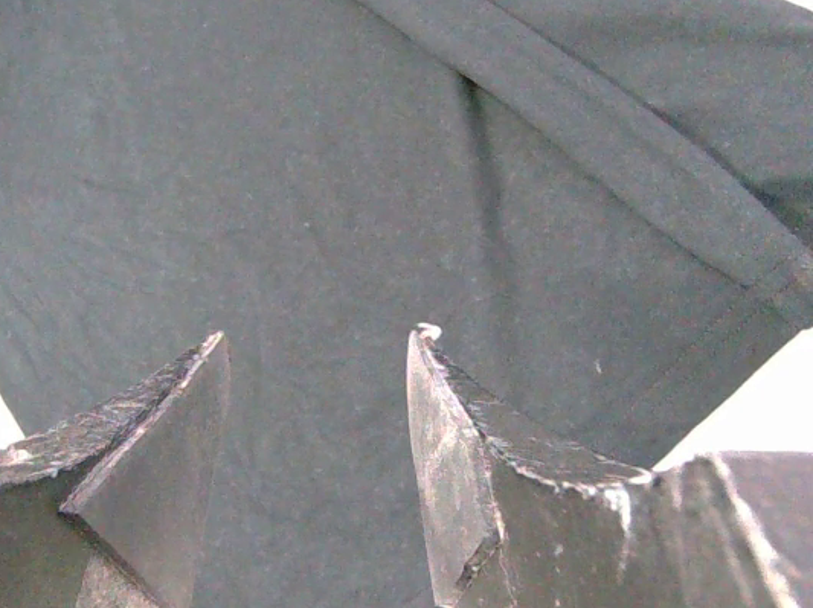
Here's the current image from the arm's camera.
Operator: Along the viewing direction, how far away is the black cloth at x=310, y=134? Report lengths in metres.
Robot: Roughly 0.297 metres
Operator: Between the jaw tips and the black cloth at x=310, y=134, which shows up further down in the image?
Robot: The jaw tips
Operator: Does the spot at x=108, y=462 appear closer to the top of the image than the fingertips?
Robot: No
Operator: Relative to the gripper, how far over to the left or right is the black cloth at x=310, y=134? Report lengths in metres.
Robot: Left: 0.009 metres
